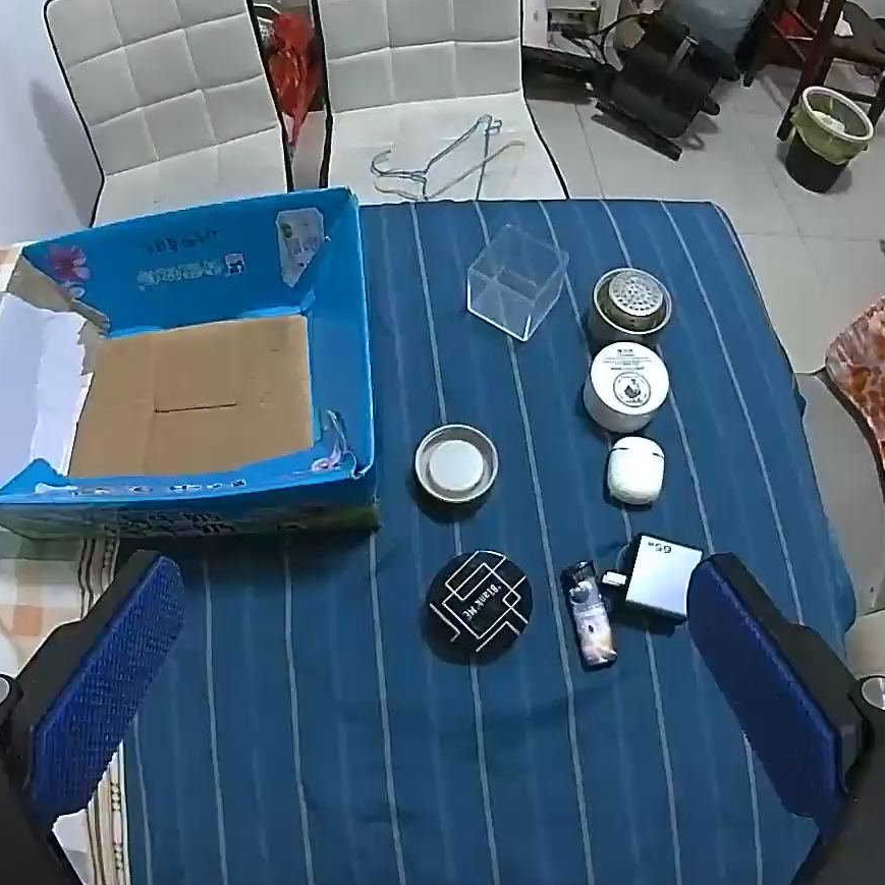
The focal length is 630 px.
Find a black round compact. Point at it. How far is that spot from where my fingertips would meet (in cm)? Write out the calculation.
Where the fingertips would meet: pixel (438, 561), depth ≈ 12.9 cm
Black round compact: pixel (480, 606), depth ≈ 46.0 cm
Ahead = object depth - fingertip depth = 46.0 - 12.9 = 33.1 cm
Right of the fingertips ≈ 3.5 cm
Down from the fingertips ≈ 13.0 cm
Straight-line distance = sqrt(ahead^2 + right^2 + down^2) = sqrt(33.1^2 + 3.5^2 + 13.0^2) = 35.7 cm
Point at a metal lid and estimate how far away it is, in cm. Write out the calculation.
Location: (456, 463)
Opposite edges: (415, 464), (498, 464)
Apparent size = 498 - 415 = 83 px
True size ≈ 7.1 cm
Depth = focal length * true size / apparent size = 630 * 7.1 / 83 = 53.9 cm
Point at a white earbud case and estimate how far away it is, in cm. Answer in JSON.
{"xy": [634, 471], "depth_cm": 51.9}
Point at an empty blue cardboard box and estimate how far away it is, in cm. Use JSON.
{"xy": [342, 321], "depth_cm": 52.0}
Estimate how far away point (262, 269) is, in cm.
58.9
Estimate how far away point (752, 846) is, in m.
0.369
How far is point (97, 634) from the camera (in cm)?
8.6
